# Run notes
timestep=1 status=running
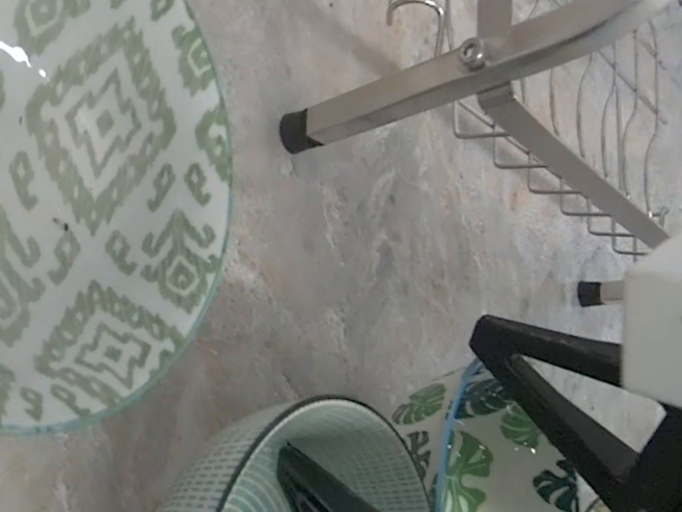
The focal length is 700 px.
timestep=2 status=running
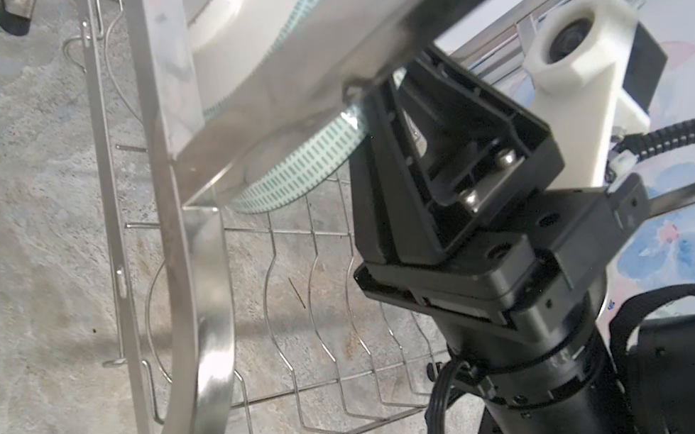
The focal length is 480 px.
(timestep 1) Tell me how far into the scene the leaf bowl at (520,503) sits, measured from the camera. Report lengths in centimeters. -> ~35.9 cm.
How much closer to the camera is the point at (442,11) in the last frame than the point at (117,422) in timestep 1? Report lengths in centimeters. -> 14.1 cm.
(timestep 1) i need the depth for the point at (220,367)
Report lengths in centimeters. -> ~25.7 cm.
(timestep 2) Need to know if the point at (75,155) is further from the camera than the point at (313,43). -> Yep.
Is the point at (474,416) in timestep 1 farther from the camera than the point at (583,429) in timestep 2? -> Yep.
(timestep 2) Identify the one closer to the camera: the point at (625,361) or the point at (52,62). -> The point at (625,361).
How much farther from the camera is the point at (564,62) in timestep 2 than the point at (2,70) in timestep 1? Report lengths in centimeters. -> 4.4 cm.
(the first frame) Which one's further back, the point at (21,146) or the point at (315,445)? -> The point at (315,445).
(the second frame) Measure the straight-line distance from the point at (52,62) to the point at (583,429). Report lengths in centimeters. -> ~31.6 cm.
